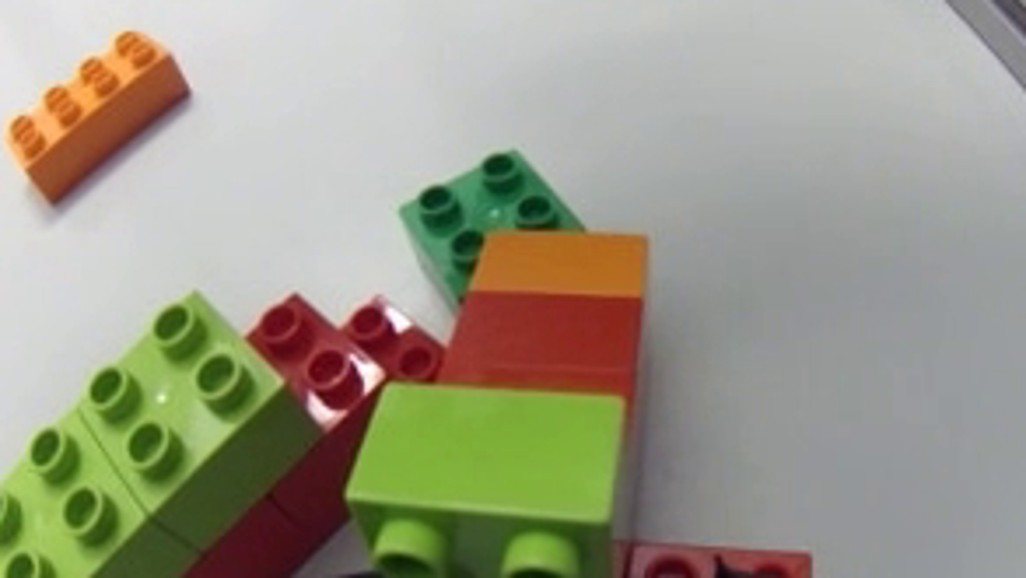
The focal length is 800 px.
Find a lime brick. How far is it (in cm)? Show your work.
Position in the image: (488, 474)
Edge pixels: (369, 550), (613, 564)
Size in pixels = √((613 - 369)² + (564 - 550)²) = 244 px
Physical size ≈ 3.2 cm
Depth = focal length · physical size / size in pixels = 800 · 3.2 / 244 = 10.5 cm
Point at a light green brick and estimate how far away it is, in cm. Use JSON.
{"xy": [82, 562], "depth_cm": 10.9}
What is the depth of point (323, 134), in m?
0.221
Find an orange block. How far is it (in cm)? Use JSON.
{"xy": [89, 117], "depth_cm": 21.9}
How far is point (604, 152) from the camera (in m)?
0.203
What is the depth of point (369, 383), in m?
0.142
